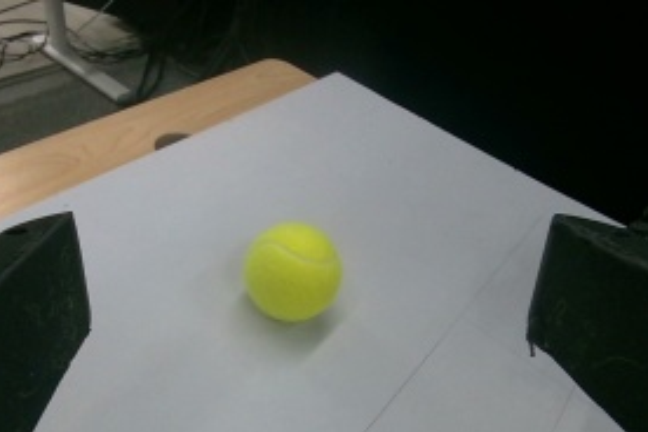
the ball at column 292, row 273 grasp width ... 63 mm
